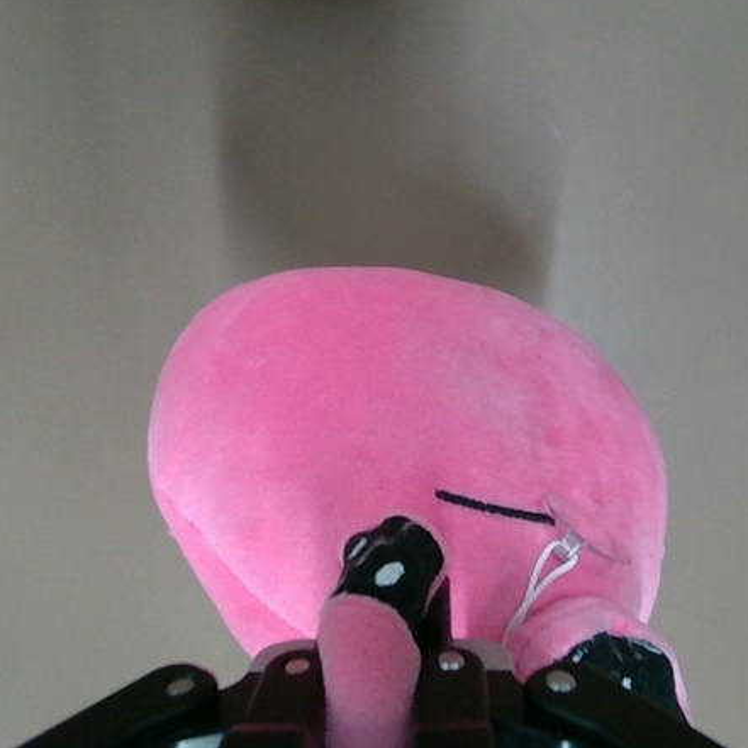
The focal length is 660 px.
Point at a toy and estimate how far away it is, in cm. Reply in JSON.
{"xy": [374, 433], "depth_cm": 24.5}
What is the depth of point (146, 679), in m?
0.112
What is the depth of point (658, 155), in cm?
39.6
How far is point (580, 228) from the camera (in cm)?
41.2
